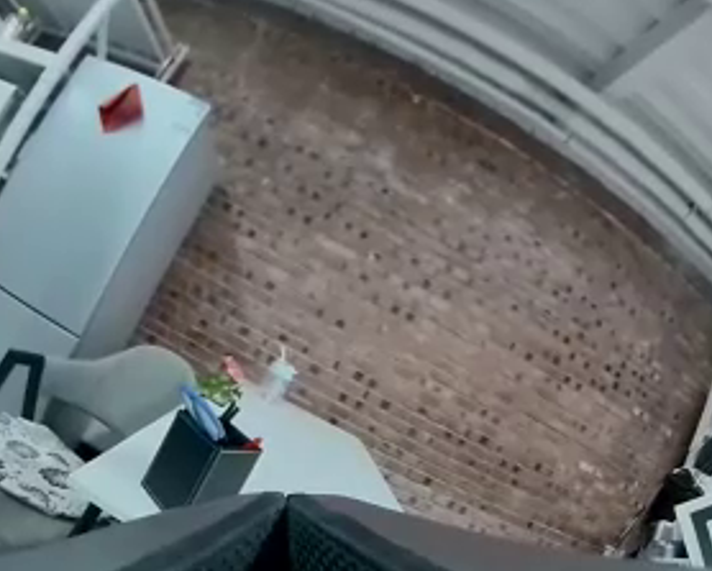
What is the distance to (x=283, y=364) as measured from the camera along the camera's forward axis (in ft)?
4.573

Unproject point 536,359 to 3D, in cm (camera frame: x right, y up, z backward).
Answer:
(94.0, -37.3, -195.2)

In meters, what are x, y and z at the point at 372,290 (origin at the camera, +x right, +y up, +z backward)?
(0.079, -0.023, -1.812)

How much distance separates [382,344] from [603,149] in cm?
151.4

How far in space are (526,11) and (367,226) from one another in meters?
1.419

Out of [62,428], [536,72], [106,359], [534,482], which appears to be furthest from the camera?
[534,482]

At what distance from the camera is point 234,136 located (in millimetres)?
1749

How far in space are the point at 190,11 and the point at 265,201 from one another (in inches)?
48.52

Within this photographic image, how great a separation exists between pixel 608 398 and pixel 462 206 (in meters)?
1.363

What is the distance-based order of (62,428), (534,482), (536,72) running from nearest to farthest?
(62,428), (536,72), (534,482)

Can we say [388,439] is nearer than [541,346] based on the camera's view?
Yes

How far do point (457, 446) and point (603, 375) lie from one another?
963 mm

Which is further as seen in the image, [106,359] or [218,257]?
[218,257]

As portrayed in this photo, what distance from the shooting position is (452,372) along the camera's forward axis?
6.069 feet

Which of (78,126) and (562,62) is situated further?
(562,62)

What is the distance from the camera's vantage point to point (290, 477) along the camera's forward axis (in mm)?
744

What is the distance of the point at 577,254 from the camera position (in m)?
2.069

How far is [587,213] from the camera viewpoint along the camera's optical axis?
211.5cm

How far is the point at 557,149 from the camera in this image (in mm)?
2119

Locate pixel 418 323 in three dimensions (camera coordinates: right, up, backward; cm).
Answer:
(29.8, -18.0, -184.1)

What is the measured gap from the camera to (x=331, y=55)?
75.19 inches

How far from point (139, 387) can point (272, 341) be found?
0.787 metres

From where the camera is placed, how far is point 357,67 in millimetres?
1929
